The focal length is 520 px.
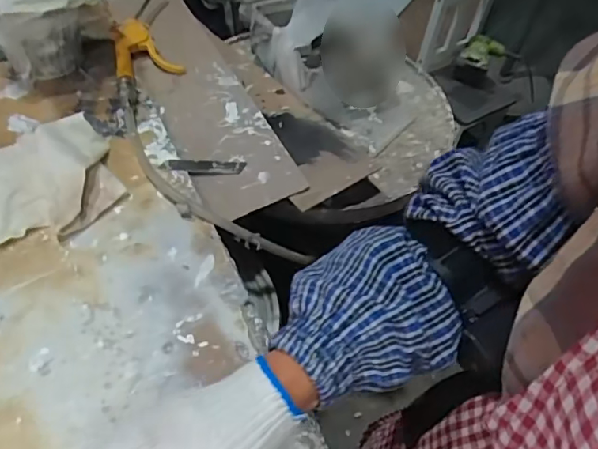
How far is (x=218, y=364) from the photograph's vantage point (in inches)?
18.52

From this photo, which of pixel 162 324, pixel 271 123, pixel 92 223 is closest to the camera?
pixel 162 324

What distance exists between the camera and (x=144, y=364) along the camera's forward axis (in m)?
0.472

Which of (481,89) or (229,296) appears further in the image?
(481,89)

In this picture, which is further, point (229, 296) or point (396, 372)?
point (229, 296)

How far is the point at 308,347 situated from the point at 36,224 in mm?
380

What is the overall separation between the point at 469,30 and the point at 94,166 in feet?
4.608

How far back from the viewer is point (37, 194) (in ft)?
1.853

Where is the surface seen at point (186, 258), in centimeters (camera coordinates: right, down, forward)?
(-11.7, 3.5, 54.1)

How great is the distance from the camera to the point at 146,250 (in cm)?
54.7

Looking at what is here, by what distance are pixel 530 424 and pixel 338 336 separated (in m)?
0.115

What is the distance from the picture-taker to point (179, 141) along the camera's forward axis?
649 millimetres

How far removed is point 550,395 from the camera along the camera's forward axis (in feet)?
0.720

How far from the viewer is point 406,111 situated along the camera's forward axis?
77.2 centimetres

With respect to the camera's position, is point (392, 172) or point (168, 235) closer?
point (168, 235)

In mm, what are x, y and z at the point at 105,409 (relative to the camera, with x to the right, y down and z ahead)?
(-166, 158, 445)

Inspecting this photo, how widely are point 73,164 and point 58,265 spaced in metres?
0.112

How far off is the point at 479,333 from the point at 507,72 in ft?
6.424

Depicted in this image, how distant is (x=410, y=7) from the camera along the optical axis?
6.568ft

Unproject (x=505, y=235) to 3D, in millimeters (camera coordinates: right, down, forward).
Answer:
(120, 7, 306)

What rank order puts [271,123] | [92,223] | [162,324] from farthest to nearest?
1. [271,123]
2. [92,223]
3. [162,324]

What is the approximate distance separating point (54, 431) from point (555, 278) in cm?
40.0

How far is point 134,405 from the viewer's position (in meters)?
0.450
